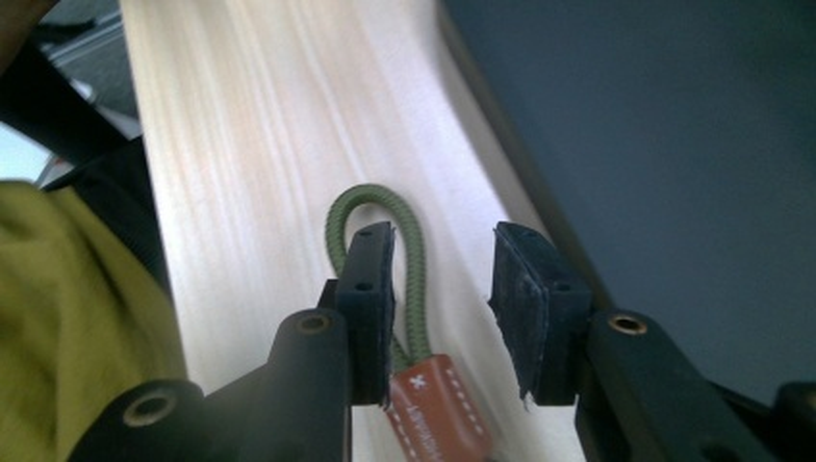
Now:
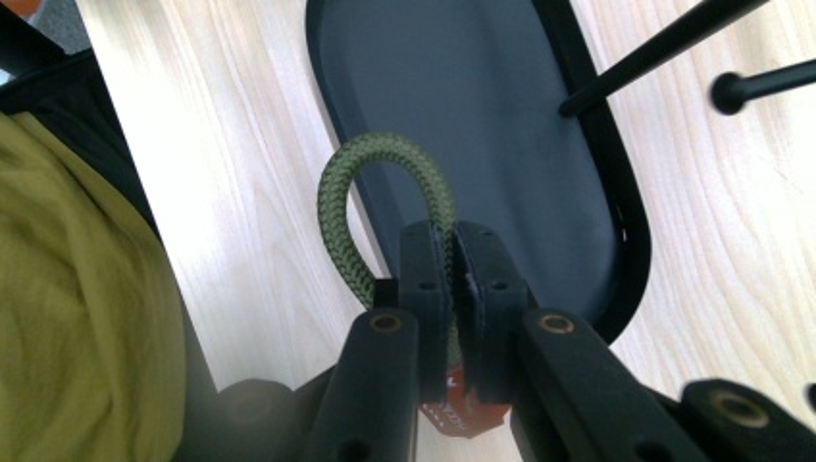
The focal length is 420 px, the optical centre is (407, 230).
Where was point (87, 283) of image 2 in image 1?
[65, 409]
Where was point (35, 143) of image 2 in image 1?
[58, 212]
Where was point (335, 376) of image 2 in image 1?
on the gripper
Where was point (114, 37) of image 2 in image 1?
[158, 40]
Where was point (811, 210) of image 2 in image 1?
out of view
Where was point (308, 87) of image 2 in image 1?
[425, 65]
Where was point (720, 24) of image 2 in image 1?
out of view
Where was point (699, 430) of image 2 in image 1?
on the gripper
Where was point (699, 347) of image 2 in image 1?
out of view
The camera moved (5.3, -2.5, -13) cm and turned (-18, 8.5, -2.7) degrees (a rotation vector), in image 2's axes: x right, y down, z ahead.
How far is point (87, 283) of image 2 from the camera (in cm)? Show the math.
Match in image 1: (65, 409)
Lens distortion: small
Without the rotation = (65, 409) rotated by (18, -8.5, 2.7) degrees = (-25, 263)
Shift in x = -25 - 87 = -112 px
Pixels from centre = -25 - 407 = -432 px
Depth = (focal length * move right - pixels from centre * move ahead) / shift = (420 * 5.3 - (-432) * (-13)) / (-112) = (2226 - 5616) / (-112) = -3390 / (-112) = 30.3 cm
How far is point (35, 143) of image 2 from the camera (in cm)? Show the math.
Match in image 1: (58, 212)
Lens distortion: small
Without the rotation = (58, 212) rotated by (18, -8.5, 2.7) degrees = (-95, 35)
Shift in x = -95 - 35 = -130 px
Pixels from centre = -95 - 407 = -502 px
Depth = (focal length * move right - pixels from centre * move ahead) / shift = (420 * 5.3 - (-502) * (-13)) / (-130) = (2226 - 6526) / (-130) = -4300 / (-130) = 33.1 cm
